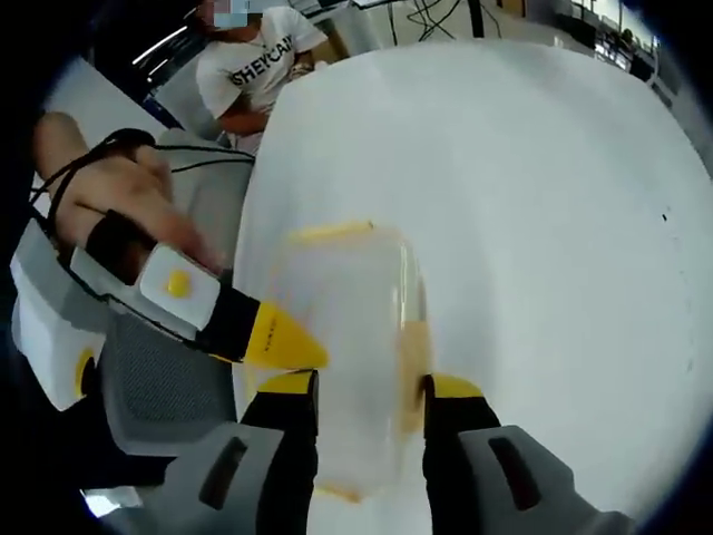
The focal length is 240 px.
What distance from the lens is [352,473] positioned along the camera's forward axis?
16.7 cm

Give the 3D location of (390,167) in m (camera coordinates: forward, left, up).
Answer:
(0.243, -0.028, 0.114)

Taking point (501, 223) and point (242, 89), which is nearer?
point (501, 223)

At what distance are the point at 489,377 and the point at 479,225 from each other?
0.13 m

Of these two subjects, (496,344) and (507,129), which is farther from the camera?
(507,129)

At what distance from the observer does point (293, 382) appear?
92mm

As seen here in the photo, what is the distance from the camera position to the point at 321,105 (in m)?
0.33

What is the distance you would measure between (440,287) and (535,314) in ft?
0.29

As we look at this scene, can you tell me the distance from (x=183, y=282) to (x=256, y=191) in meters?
0.28

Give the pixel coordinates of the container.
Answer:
(345, 334)

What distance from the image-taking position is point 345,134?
282mm

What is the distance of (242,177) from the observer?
1.076 ft

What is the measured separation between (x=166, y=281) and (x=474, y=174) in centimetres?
25.7

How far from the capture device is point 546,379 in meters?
0.14

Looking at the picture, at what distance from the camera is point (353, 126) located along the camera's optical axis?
283mm

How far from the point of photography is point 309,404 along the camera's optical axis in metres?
0.08

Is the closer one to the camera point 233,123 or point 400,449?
point 400,449

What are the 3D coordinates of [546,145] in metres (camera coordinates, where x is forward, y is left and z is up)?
(0.190, -0.218, 0.151)
